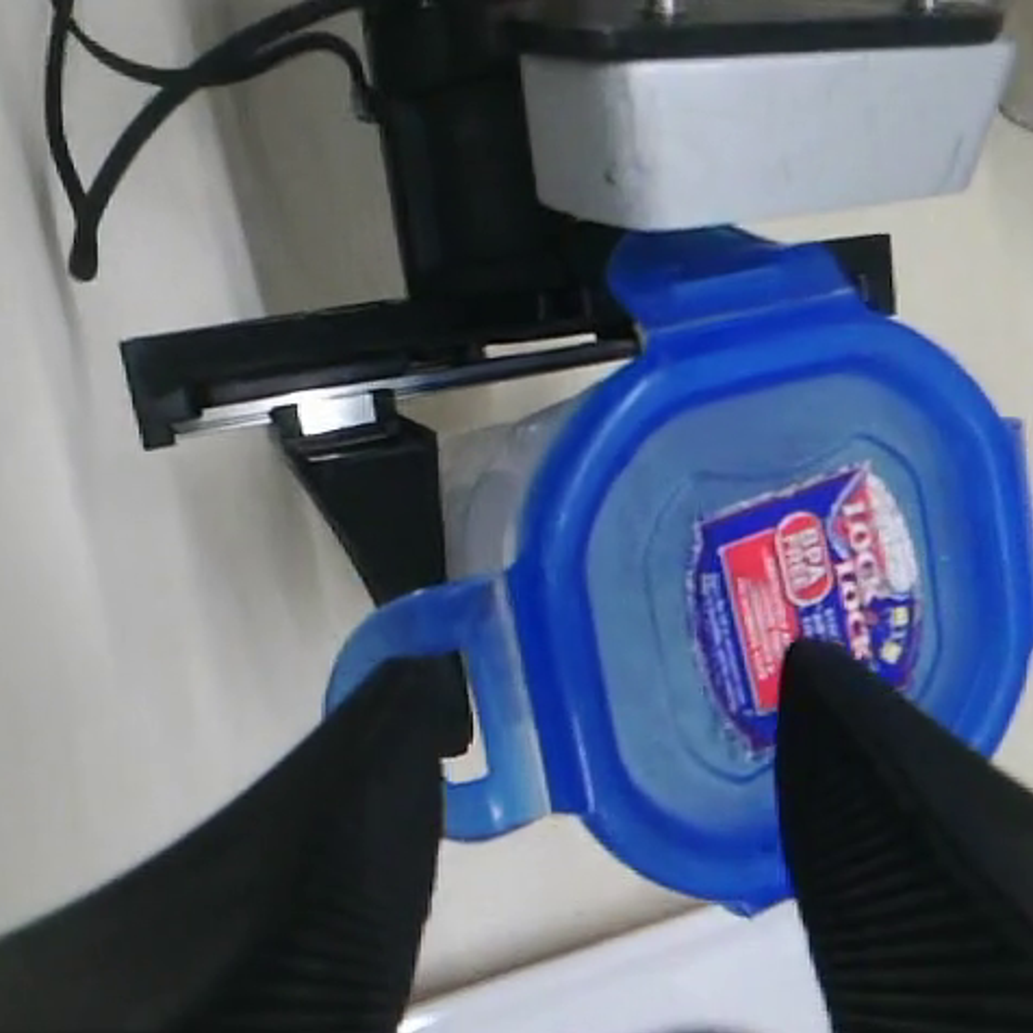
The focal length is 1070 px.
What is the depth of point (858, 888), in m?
0.091
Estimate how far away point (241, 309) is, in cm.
30.6
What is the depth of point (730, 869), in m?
0.156
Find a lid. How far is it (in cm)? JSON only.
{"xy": [793, 472], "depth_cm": 16.2}
